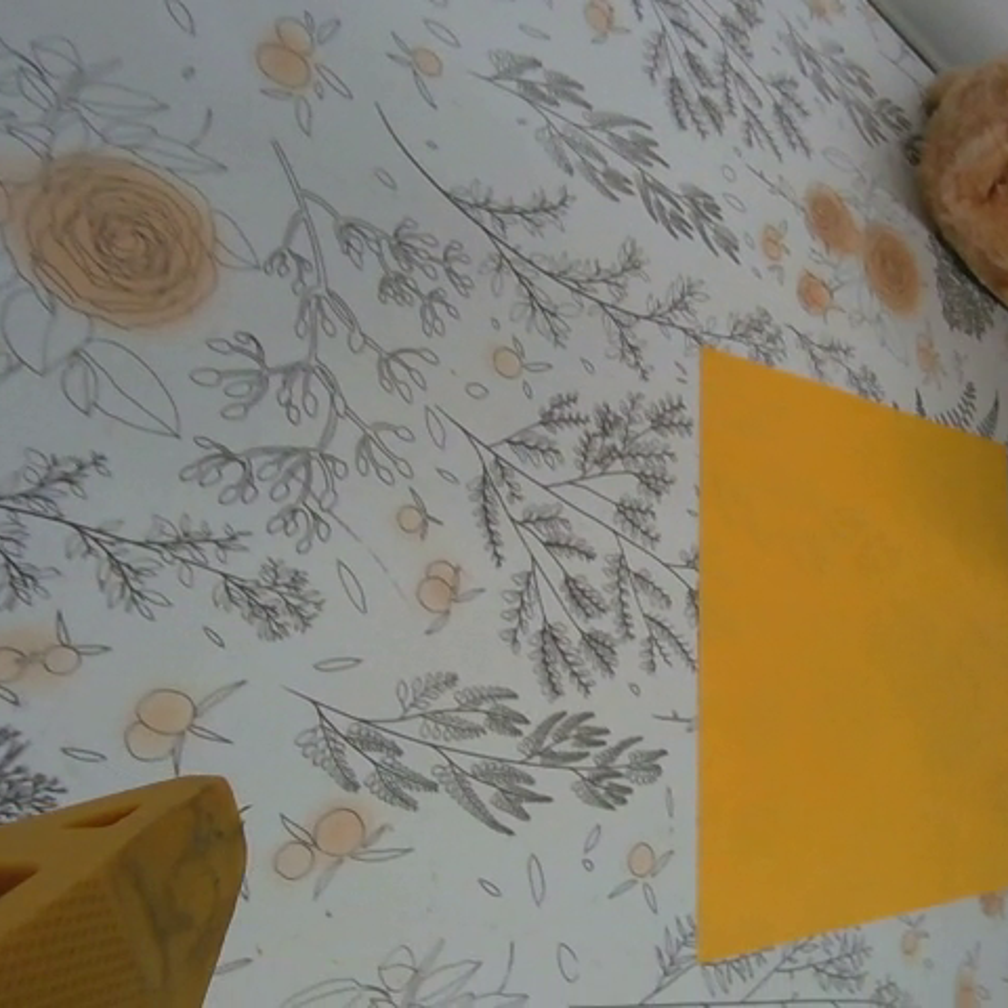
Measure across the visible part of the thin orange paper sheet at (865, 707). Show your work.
Real size ≈ 19.5 cm
Edges: (865, 402), (865, 920)
Size in pixels = 920 − 402 = 518 px
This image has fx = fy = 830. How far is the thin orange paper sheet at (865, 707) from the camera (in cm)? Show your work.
Distance = focal length × real size / size in pixels = 830 × 19.5 / 518 = 31.2 cm
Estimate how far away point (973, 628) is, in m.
0.357
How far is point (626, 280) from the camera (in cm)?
27.0
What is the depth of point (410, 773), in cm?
20.4
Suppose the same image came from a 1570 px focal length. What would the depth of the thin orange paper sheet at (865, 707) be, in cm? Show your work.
Distance = focal length × real size / size in pixels = 1570 × 19.5 / 518 = 59.1 cm
